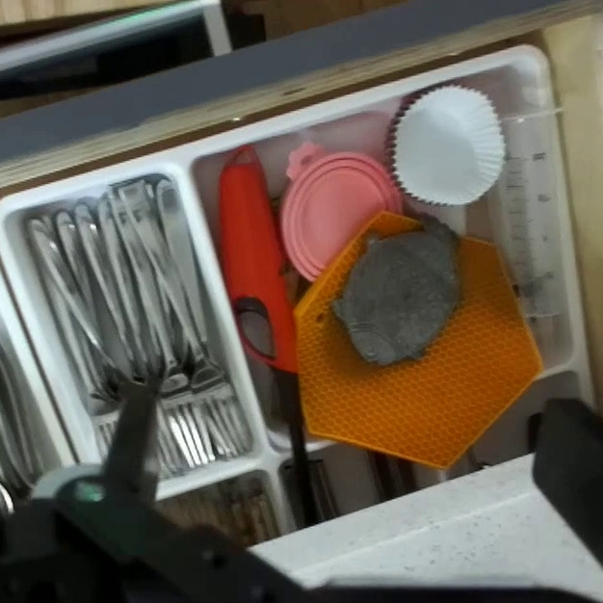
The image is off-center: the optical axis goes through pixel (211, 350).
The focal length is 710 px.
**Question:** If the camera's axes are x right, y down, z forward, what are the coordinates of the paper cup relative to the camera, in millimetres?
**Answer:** (153, -130, 454)

